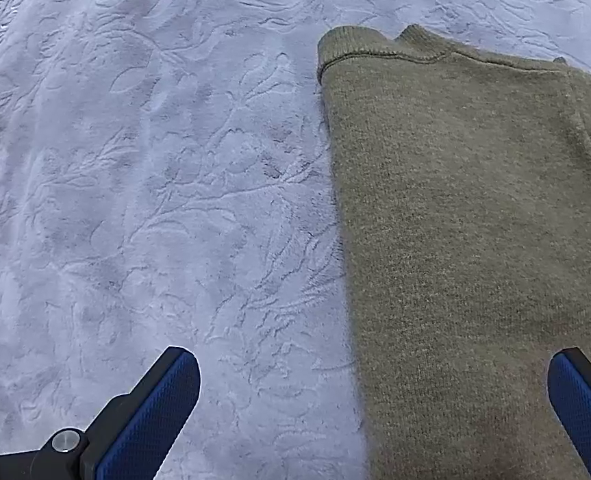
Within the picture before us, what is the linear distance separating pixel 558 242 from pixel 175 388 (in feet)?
0.713

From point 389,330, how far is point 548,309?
0.300 ft

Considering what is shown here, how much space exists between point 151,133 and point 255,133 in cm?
7.8

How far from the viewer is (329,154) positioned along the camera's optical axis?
26.9 cm

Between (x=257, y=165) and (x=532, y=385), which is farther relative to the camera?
(x=257, y=165)

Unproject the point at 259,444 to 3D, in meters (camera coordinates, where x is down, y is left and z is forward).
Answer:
(0.121, 0.025, 0.232)

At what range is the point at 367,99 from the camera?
25.1 centimetres

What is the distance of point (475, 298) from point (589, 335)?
0.074 meters

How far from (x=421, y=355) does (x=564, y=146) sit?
0.162 meters

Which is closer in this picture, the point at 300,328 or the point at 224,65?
the point at 300,328

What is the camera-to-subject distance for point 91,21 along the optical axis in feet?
1.034

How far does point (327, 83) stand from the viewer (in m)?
0.257

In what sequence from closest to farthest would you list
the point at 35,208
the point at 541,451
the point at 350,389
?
the point at 541,451
the point at 350,389
the point at 35,208

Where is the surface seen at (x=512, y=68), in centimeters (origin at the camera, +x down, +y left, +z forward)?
(-12.0, -14.6, 24.6)

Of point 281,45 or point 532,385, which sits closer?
point 532,385

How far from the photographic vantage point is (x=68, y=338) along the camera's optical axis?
10.56 inches

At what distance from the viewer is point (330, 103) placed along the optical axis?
0.831ft

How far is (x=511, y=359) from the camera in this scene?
198 millimetres

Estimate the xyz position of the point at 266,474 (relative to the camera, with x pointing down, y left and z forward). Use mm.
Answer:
(139, 23, 225)

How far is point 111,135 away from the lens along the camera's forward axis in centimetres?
29.3

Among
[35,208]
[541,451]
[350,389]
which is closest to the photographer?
[541,451]

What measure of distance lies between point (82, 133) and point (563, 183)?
347 mm

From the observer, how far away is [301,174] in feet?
0.879
